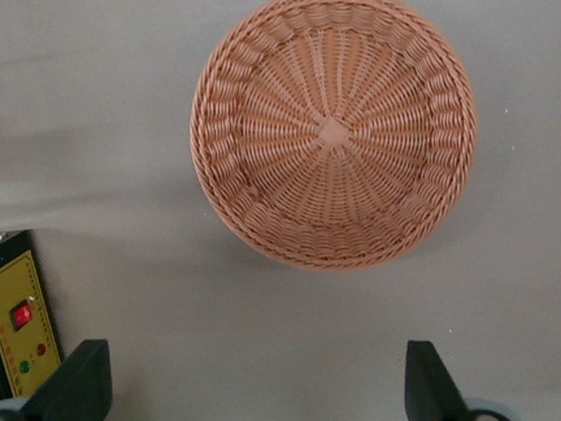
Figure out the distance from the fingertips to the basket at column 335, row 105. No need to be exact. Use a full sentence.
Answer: The separation between the fingertips and the basket at column 335, row 105 measures 0.42m.
